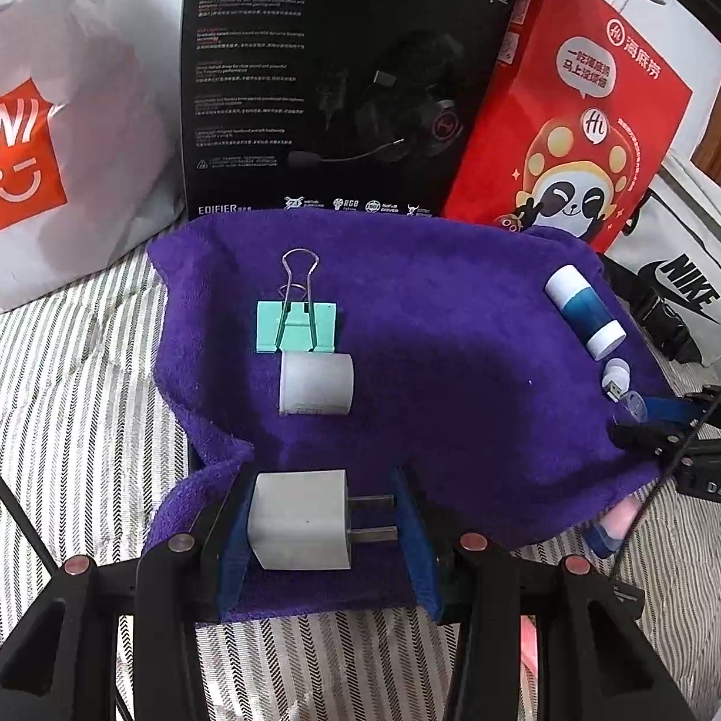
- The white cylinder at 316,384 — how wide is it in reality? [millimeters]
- 32 millimeters
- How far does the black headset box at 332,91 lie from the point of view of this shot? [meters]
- 0.175 meters
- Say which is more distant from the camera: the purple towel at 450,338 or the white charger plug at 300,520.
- The purple towel
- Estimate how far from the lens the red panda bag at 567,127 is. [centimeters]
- 18.2 centimeters
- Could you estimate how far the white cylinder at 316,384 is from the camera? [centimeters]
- 15.3 centimeters
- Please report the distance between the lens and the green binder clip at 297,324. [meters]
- 0.183 meters
